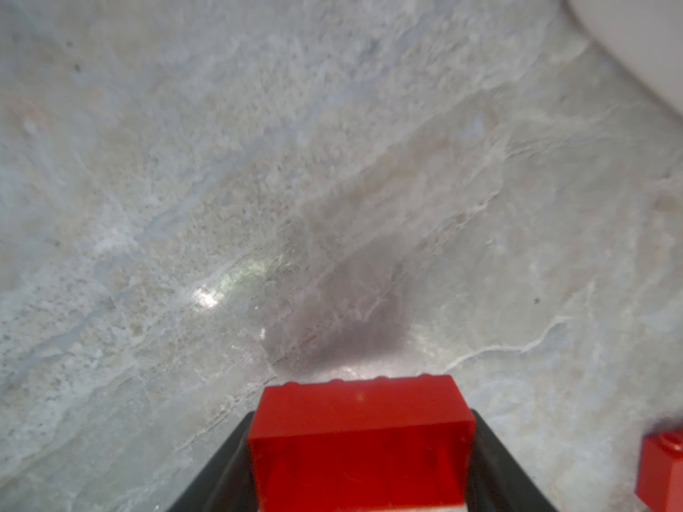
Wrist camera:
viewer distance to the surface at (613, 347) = 5.2 inches
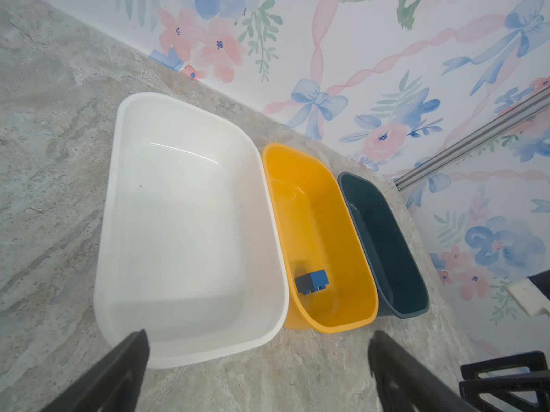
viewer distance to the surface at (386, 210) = 19.7 inches
